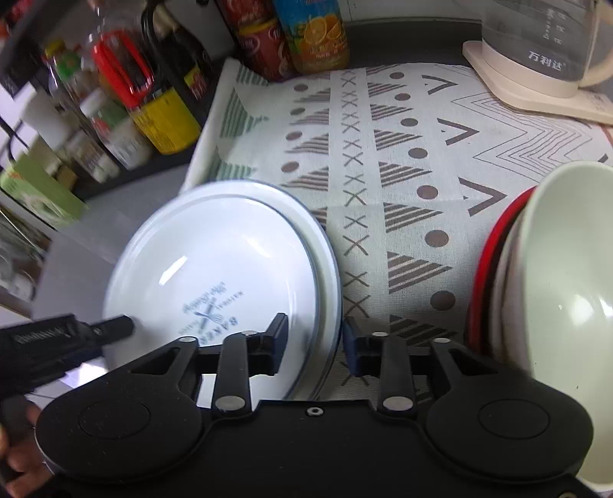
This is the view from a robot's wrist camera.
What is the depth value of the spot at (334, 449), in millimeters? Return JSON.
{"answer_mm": 44}
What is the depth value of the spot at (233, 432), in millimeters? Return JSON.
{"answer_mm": 47}
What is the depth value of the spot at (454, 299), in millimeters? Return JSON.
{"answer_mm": 176}
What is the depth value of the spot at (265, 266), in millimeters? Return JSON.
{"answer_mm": 194}
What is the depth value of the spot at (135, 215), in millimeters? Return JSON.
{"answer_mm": 307}
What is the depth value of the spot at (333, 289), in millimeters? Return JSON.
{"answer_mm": 149}
